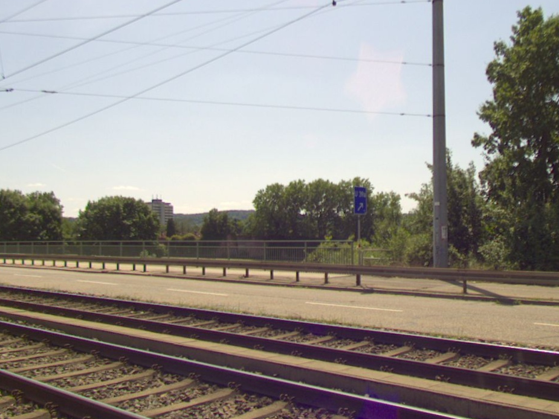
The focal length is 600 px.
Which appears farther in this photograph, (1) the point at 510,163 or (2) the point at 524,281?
(1) the point at 510,163

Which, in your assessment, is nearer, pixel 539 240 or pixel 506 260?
pixel 539 240

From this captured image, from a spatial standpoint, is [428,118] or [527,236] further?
[428,118]

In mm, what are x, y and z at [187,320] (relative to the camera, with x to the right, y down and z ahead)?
(-1667, 1975, 11039)

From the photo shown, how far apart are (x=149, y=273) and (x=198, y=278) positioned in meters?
4.91

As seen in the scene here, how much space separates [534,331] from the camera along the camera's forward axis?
34.0 ft

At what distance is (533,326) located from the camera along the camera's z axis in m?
11.1

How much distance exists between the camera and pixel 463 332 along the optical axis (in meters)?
10.3

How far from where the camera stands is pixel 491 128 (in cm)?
2557

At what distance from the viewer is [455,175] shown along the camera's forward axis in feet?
84.7

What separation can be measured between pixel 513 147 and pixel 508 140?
1.54 metres

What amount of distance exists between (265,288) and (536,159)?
47.3 feet

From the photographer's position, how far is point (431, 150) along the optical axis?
22.2 meters

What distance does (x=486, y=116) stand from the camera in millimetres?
27797

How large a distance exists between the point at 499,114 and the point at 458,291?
42.0 ft

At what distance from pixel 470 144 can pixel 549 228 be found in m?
8.85

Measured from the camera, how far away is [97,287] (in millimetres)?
21270

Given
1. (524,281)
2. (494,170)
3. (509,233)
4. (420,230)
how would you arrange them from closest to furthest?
1. (524,281)
2. (509,233)
3. (494,170)
4. (420,230)

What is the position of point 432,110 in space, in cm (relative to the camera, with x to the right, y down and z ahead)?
(571, -358, 2225)

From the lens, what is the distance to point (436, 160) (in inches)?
866

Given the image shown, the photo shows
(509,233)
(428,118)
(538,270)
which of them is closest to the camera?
(538,270)

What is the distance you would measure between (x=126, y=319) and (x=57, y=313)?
4.39ft

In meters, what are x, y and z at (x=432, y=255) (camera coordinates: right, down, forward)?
(5.81, 1.68, 22.38)
